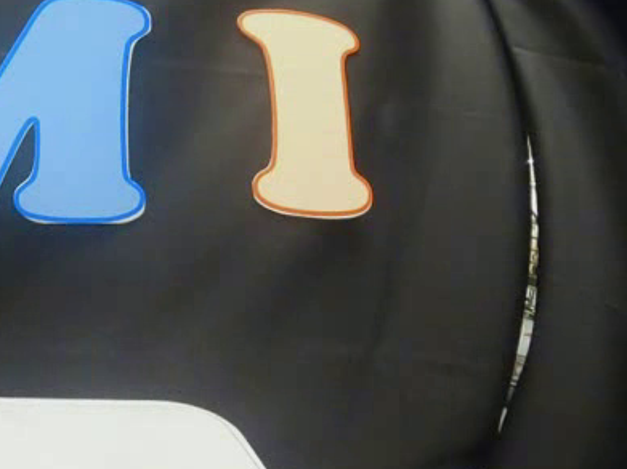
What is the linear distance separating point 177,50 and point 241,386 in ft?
1.464

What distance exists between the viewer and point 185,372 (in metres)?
0.555

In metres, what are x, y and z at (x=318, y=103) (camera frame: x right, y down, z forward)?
(0.021, -0.181, 0.631)

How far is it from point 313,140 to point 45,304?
1.264 feet

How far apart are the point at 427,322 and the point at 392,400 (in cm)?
13.5

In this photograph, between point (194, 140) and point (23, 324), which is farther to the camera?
point (194, 140)

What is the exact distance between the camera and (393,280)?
2.315 ft

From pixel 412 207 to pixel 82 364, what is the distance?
496 mm

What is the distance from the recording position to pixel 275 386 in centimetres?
62.1

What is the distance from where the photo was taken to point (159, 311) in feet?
1.752

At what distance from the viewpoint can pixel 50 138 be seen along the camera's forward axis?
45.4 centimetres

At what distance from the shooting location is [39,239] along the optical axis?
456mm

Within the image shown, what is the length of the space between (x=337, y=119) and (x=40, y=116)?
0.357 meters

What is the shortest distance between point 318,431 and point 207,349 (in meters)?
0.224

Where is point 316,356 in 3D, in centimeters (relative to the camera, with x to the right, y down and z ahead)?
(0.9, 17.1, 65.0)

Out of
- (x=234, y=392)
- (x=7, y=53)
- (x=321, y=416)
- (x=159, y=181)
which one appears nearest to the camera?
(x=7, y=53)

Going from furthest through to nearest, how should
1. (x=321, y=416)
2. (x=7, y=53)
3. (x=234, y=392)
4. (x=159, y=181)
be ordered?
1. (x=321, y=416)
2. (x=234, y=392)
3. (x=159, y=181)
4. (x=7, y=53)

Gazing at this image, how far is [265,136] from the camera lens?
0.592 metres

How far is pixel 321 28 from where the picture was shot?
2.089 ft

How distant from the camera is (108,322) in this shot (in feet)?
1.649

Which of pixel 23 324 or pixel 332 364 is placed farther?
pixel 332 364

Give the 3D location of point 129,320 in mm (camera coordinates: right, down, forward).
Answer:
(-198, 106, 515)
